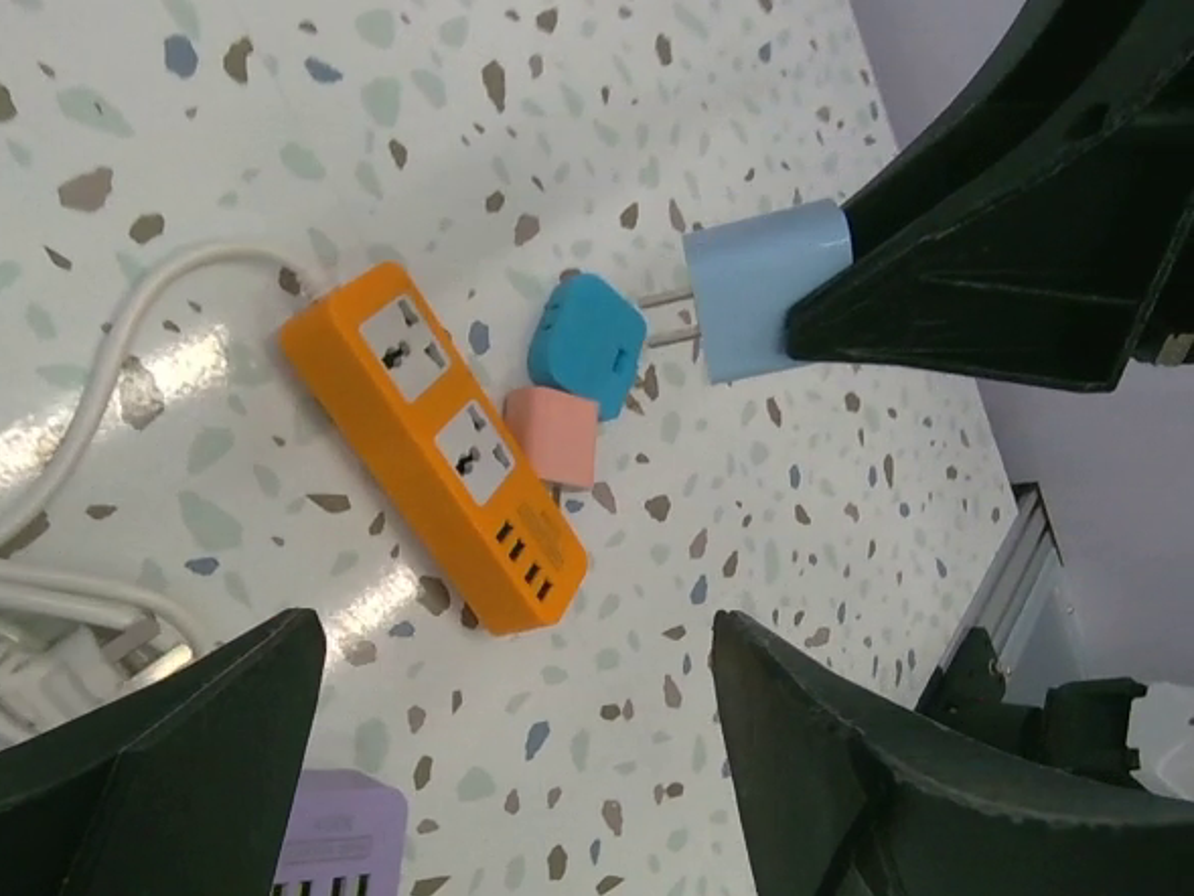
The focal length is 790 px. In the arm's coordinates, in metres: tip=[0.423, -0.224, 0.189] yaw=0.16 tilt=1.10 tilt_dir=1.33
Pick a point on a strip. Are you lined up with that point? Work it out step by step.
Strip: at (434, 444)
Going straight down, the gripper lands at: (233, 604)
Offset right in the picture: about 0.060 m
Offset up in the picture: about 0.060 m
Picture right, in the arm's axes = (cos(yaw), sin(yaw)) = (cos(0.16), sin(0.16)) = (0.987, 0.159)
Picture up, in the arm's axes = (-sin(yaw), cos(yaw)) = (-0.159, 0.987)
Move = offset right * picture right + offset up * picture up = 0.060 * (0.987, 0.159) + 0.060 * (-0.159, 0.987) = (0.050, 0.069) m
New position = tip + move = (0.423, -0.224) + (0.050, 0.069) = (0.473, -0.155) m
Distance to move = sqrt(0.050^2 + 0.069^2) = 0.085 m
Lined up (within 0.02 m)? 0.085 >= 0.02, so no
